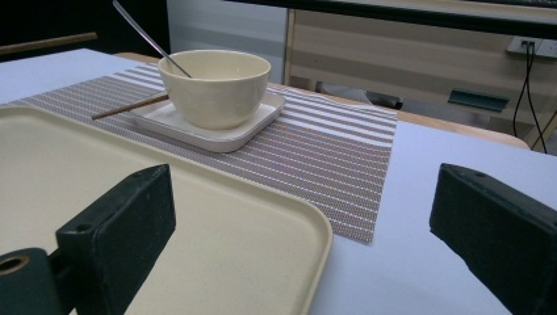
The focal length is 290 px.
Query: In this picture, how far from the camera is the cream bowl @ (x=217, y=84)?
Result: 266mm
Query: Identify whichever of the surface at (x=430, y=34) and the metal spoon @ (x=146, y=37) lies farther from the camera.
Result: the surface at (x=430, y=34)
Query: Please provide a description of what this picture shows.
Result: The picture shows a table set with a striped placemat, a bowl on a small plate and a large tray, viewed between the dark fingers of a gripper.
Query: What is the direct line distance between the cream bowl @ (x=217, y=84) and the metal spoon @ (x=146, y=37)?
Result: 115mm
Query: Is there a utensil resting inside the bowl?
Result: Yes, there is.
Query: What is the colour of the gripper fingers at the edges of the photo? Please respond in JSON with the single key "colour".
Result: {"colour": "black"}
